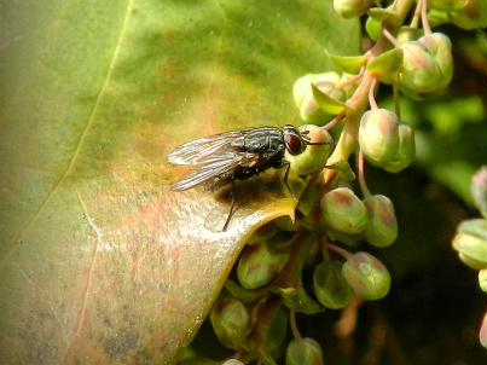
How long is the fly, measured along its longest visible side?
1.0 centimeters
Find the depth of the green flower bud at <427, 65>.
8.0 centimeters
